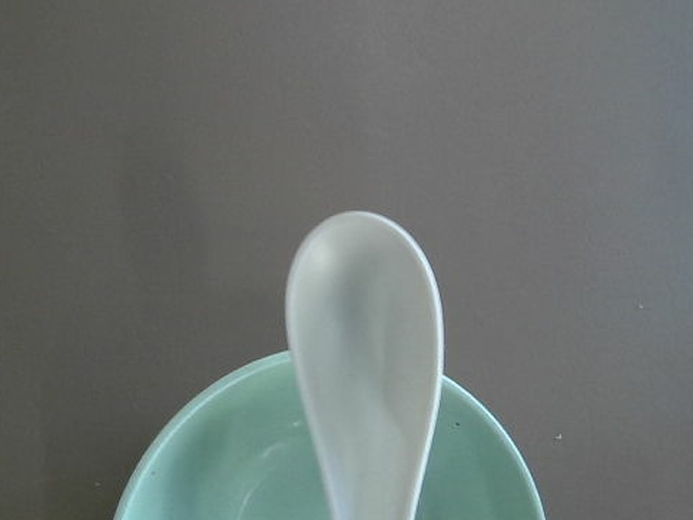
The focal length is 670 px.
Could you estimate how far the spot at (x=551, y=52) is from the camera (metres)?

0.309 metres.

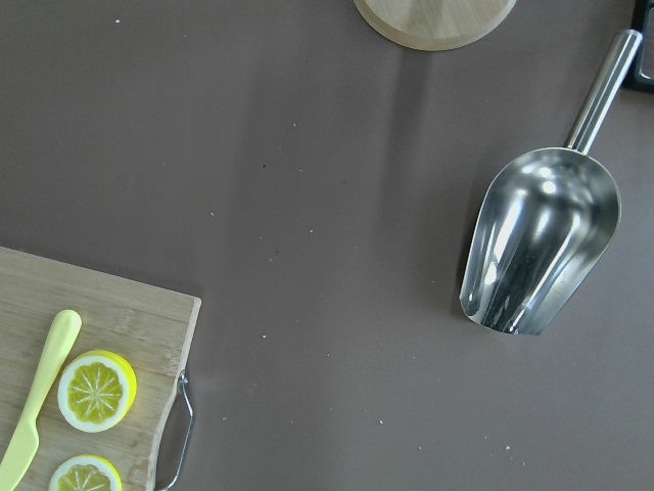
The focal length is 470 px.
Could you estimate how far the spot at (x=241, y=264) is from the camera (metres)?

0.398 metres.

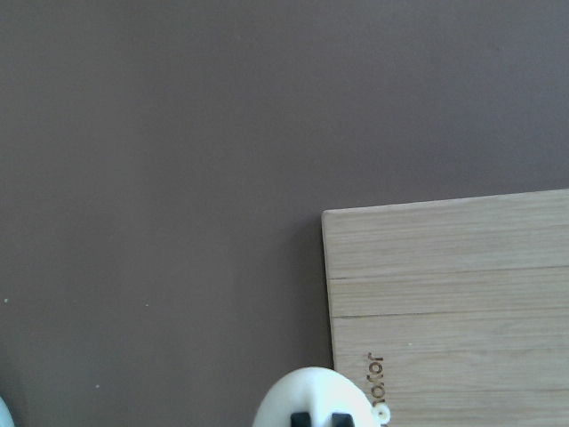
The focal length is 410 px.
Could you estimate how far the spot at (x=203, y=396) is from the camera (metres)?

0.278 metres.

